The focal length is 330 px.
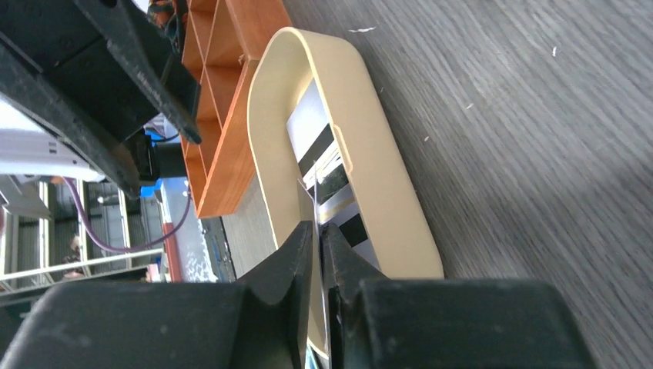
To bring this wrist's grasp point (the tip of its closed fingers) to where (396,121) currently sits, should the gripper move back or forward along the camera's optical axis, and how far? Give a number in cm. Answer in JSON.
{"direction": "forward", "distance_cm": 3.4}

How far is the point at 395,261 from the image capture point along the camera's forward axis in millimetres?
142

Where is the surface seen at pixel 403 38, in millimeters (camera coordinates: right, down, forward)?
(42, -79, 173)

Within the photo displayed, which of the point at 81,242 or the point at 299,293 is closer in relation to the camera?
the point at 299,293

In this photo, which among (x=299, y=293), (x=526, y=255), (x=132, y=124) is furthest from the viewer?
(x=132, y=124)

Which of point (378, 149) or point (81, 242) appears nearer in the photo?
point (378, 149)

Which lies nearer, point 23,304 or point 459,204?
point 459,204

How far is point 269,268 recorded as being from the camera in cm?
9.0

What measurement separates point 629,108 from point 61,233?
4.24 metres

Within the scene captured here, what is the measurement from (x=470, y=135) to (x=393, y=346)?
13.5 cm

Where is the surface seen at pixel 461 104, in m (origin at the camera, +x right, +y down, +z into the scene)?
(0.062, -0.037, 0.148)

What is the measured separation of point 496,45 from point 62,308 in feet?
0.51

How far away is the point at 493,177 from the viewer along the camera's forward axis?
13.9cm

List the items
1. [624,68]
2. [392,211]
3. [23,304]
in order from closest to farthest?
[624,68], [392,211], [23,304]

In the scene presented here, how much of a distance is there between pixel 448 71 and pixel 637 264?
10.0 cm

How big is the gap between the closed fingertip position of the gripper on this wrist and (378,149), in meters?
0.05

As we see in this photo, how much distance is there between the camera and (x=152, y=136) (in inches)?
22.45

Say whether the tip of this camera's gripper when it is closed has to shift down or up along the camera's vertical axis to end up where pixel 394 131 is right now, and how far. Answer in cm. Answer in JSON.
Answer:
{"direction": "up", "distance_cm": 5.0}

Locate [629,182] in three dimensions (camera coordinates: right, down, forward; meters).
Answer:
(0.095, -0.002, 0.102)

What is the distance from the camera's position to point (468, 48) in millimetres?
143

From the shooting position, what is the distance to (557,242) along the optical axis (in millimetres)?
120

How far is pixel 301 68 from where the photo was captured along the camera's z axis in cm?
23.8

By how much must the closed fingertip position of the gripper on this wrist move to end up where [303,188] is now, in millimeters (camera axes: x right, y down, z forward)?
(-10, -18, 93)

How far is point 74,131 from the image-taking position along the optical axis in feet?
0.48

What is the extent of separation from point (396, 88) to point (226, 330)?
0.17 meters

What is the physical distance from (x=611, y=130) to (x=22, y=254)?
437.1cm

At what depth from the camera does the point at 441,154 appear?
0.524 ft
